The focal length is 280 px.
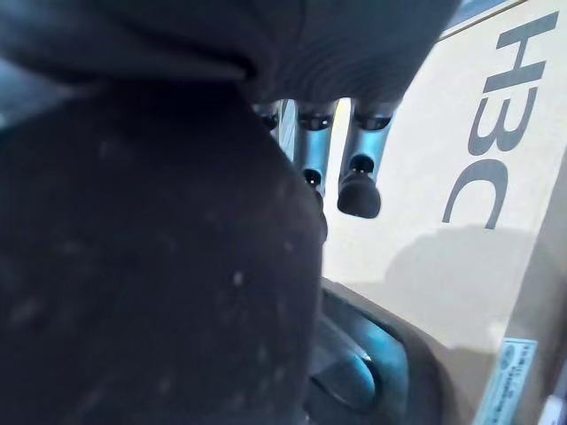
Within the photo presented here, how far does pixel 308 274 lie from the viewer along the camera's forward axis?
0.066 metres

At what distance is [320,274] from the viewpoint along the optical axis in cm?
7.1

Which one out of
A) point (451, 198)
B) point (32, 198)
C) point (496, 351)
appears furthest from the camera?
point (451, 198)

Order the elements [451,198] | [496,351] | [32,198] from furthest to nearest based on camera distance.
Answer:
[451,198] > [496,351] > [32,198]

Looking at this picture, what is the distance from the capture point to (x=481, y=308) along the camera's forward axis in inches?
7.00

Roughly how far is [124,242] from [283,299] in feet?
0.109

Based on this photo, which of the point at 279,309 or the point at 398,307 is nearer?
the point at 279,309

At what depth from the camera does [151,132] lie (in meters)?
0.048

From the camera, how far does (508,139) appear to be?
0.190 m

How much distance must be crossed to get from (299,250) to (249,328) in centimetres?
2.0

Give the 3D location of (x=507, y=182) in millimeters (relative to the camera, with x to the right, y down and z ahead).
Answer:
(154, -28, 183)

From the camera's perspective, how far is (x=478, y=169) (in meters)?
0.202

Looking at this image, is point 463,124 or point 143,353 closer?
point 143,353

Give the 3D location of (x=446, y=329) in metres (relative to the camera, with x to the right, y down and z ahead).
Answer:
(0.119, 0.070, 0.192)

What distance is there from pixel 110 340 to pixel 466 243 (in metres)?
0.222

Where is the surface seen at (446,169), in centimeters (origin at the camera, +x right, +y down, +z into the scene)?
(14.0, -4.5, 22.5)

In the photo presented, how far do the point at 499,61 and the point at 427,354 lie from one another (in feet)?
0.723

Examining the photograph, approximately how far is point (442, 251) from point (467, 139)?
8.8 cm

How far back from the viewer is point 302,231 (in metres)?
0.065

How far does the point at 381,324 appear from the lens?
0.674ft

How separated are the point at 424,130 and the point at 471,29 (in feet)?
0.287

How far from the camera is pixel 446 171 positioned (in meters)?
0.224

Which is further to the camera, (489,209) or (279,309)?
(489,209)
